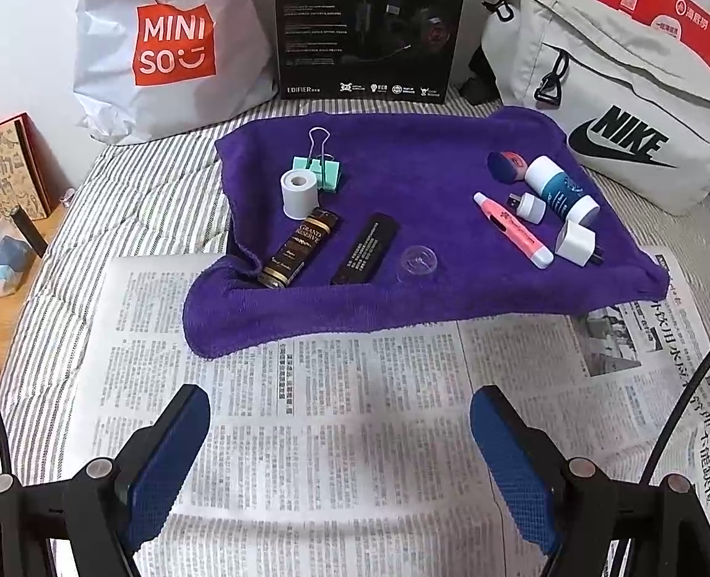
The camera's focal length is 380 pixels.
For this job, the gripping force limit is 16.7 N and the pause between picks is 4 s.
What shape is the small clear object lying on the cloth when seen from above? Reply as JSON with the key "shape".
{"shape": "round"}
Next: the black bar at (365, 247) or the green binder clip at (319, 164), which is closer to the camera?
That's the black bar.
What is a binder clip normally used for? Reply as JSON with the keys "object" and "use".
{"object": "binder clip", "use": "holding sheets of paper together"}
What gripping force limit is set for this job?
The gripping force limit is 16.7 N.
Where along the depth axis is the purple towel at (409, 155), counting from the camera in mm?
Approximately 360 mm.
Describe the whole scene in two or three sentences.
Several small items, including a binder clip, a white roll and a pink marker-like pen, lie on a purple cloth. The cloth rests on newspaper and striped fabric, with bags and a dark box behind it. Two gripper fingers with blue inner pads reach in from the bottom.
